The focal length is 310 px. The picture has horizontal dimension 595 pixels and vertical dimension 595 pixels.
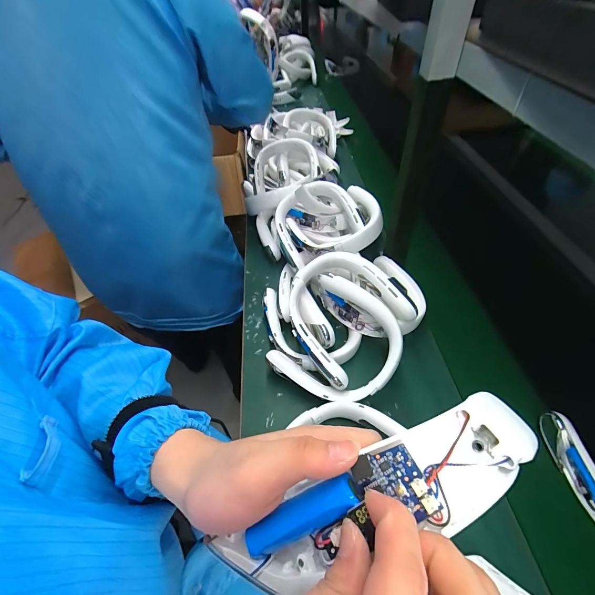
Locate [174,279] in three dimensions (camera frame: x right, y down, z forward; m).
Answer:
(-0.273, -0.040, 0.682)

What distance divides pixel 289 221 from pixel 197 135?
0.27m

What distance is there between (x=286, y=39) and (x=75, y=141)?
66.84 inches

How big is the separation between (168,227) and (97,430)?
46.5 centimetres

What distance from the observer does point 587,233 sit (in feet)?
5.52

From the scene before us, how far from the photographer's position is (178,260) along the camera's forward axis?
658mm

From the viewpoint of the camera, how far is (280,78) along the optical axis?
63.83 inches

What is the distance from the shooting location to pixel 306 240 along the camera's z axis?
2.297 feet

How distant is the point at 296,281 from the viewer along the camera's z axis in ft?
1.85

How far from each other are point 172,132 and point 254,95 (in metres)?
0.21

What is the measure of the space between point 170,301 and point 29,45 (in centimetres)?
46.5

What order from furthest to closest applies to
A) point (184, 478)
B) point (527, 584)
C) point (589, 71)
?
point (527, 584) → point (589, 71) → point (184, 478)

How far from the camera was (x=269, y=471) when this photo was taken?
0.15 metres

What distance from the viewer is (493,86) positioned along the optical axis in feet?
1.18

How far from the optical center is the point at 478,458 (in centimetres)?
16.5

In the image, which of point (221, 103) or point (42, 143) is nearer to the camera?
point (42, 143)

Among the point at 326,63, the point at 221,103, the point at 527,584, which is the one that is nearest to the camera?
the point at 527,584

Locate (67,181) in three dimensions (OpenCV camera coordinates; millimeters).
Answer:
(-406, -205, 544)

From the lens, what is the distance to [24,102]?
481 millimetres

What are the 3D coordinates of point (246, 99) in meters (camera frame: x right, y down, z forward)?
(-0.107, -0.412, 0.642)

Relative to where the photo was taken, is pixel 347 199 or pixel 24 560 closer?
pixel 24 560

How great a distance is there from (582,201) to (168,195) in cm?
196.9

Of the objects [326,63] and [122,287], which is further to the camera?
[326,63]
